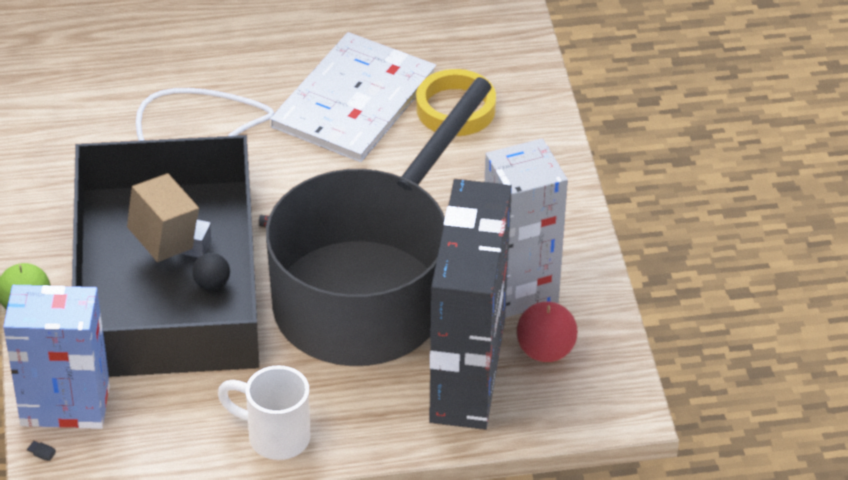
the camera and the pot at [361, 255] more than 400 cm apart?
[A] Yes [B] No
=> [B] No
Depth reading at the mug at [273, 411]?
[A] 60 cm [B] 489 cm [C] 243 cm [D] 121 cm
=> [C] 243 cm
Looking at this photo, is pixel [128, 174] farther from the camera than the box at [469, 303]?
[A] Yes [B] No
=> [A] Yes
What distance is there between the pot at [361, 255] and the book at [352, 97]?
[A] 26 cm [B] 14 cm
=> [A] 26 cm
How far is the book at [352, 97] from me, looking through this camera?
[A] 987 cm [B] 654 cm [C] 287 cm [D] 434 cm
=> [C] 287 cm
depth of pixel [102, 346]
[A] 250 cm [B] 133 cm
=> [A] 250 cm
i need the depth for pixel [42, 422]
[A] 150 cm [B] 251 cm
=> [B] 251 cm
